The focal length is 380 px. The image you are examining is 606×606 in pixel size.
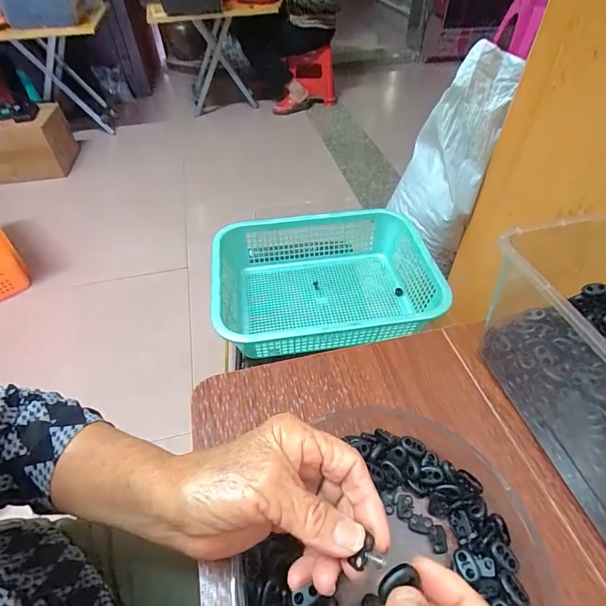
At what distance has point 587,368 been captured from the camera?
1.099 ft

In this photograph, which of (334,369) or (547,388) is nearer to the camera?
(547,388)

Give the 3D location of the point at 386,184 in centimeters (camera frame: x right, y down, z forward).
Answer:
(39.2, -56.0, 177.6)

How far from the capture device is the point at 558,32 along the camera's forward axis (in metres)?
0.616

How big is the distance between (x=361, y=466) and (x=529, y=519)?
0.198 meters

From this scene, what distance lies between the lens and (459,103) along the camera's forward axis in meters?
0.745

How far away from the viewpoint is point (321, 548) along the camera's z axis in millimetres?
190

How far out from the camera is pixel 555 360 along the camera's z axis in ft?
1.146

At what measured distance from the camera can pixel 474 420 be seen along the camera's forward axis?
36.9cm

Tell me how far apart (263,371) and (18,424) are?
209mm

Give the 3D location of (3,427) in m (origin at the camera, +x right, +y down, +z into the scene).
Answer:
(-0.216, 0.090, 0.272)

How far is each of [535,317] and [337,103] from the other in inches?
103.93

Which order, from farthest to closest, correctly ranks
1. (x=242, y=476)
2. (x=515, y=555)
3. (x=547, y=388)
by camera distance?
(x=547, y=388) → (x=515, y=555) → (x=242, y=476)

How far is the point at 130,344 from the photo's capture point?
1.518m

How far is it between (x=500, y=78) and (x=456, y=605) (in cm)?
83.1

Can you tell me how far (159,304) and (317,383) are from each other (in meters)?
1.212

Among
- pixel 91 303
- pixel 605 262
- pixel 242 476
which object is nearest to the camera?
pixel 242 476

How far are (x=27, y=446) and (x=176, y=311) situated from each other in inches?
49.10

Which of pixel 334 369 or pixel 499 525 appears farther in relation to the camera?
pixel 334 369

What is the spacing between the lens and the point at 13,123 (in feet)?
6.199

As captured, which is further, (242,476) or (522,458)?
(522,458)

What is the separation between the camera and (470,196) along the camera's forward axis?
834 mm

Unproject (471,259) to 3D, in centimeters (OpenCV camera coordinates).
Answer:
(42.7, -10.9, 95.7)
